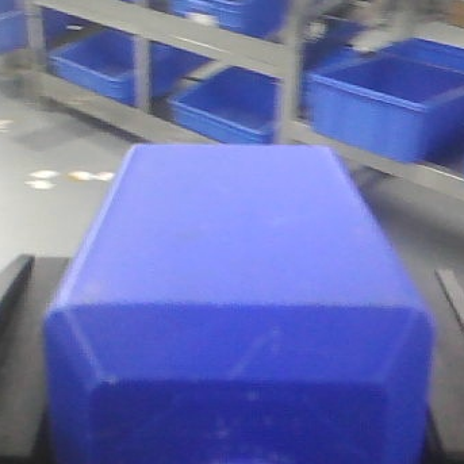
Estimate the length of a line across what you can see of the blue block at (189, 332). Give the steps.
Physical size ~ 4.4 cm
Opposite edges: (45, 332), (432, 332)
Apparent size = 432 - 45 = 387 px
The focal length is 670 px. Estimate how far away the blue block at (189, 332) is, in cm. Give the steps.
Distance = focal length * physical size / apparent size = 670 * 4.4 / 387 = 7.6 cm
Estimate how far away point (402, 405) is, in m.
0.07
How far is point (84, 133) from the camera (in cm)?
283.2
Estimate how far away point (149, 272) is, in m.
0.08
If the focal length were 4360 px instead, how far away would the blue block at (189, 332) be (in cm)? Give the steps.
Distance = focal length * physical size / apparent size = 4360 * 4.4 / 387 = 49.6 cm
